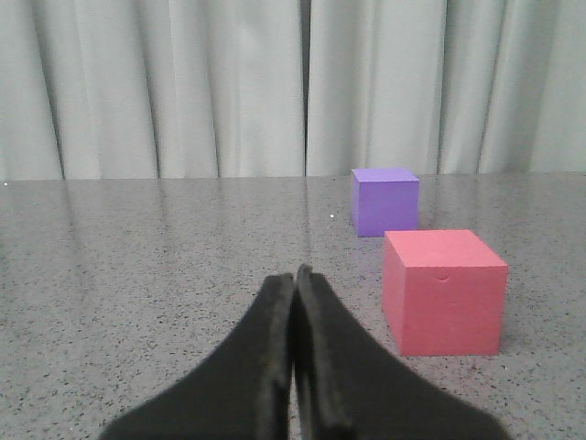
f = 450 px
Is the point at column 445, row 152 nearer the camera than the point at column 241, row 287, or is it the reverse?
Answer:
the point at column 241, row 287
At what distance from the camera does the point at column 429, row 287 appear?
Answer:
roughly 265 mm
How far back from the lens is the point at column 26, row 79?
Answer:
roughly 684 mm
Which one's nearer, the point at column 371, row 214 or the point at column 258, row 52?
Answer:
the point at column 371, row 214
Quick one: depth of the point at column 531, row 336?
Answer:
roughly 294 mm
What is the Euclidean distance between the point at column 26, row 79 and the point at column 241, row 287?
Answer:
roughly 543 mm
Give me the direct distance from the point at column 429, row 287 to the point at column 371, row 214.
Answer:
roughly 200 mm
